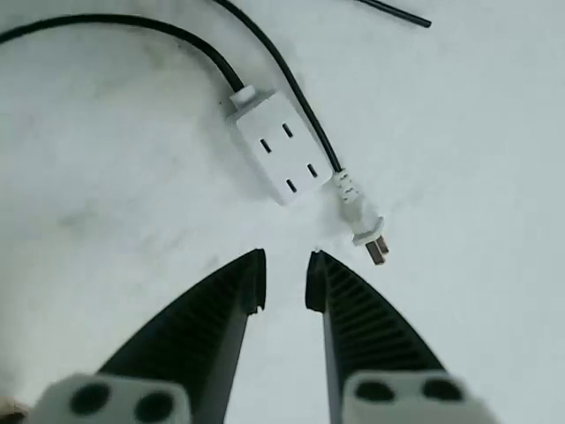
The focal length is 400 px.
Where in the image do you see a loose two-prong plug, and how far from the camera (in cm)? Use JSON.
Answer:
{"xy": [365, 228], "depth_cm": 22.1}

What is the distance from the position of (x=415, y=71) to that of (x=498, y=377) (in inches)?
8.57

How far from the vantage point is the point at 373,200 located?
0.219 metres

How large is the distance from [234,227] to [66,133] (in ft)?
0.277

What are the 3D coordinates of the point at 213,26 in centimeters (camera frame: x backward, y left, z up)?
(-17.7, 3.4, 8.2)

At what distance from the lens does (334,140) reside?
205 millimetres

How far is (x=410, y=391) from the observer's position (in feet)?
0.246

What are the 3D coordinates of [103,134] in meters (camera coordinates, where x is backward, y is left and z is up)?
(-0.175, 0.082, 0.034)

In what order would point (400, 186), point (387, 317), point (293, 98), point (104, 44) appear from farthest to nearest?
point (400, 186) → point (293, 98) → point (104, 44) → point (387, 317)

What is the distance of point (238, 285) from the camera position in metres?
0.117

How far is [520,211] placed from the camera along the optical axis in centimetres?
25.0

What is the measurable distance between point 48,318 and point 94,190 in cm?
6.5

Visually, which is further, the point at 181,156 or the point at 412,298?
the point at 412,298

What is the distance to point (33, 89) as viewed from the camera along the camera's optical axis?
0.538 feet

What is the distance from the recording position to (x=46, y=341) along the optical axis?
7.42 inches

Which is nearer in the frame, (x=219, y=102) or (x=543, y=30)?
(x=219, y=102)

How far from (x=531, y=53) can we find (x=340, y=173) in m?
0.132

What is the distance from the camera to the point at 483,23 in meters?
0.213
